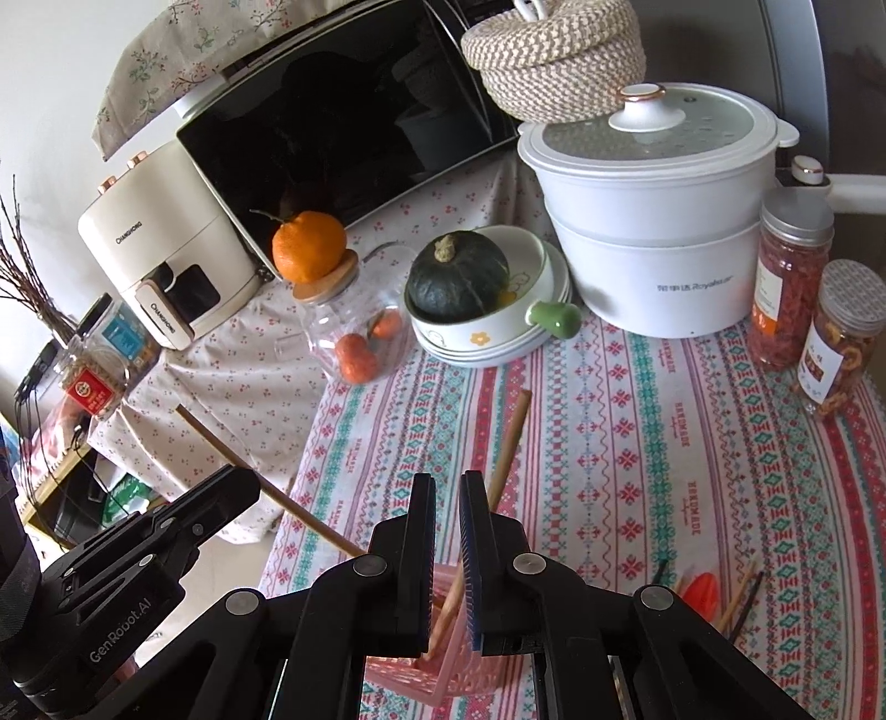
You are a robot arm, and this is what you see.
What width must the gripper clear to close on the dark green squash seen at (457, 277), in centimeters? Return JSON. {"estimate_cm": 10.4}
Say the depth of the white electric pot seen at (654, 238). Answer in centimeters. Return JSON. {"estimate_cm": 25.7}
Which is nearer to us in this shot, the dark green squash seen at (457, 277) or the woven lidded basket seen at (554, 56)? Return JSON. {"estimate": "woven lidded basket"}
What's farther from the viewpoint: the bowl seen at (488, 338) or the small orange utensil seen at (704, 590)? Return JSON. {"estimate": "bowl"}
